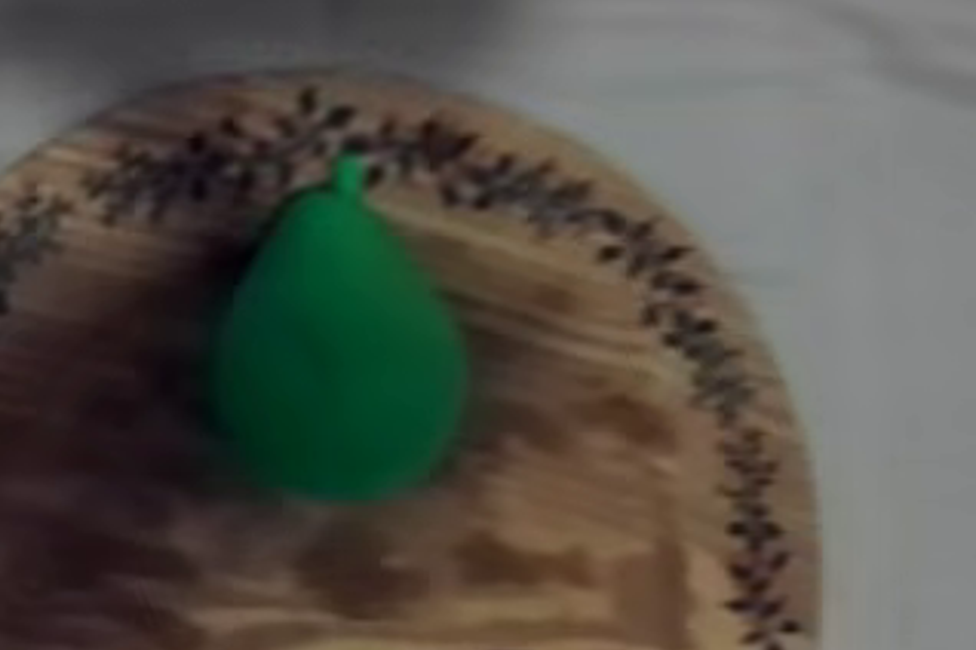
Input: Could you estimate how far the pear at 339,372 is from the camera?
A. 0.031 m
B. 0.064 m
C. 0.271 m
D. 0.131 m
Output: C. 0.271 m
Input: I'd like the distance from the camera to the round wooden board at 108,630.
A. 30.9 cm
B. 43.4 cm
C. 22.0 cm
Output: A. 30.9 cm
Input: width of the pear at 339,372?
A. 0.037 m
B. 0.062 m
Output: B. 0.062 m
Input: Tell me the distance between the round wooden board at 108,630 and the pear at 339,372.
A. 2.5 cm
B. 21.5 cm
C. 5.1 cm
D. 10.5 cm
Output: D. 10.5 cm
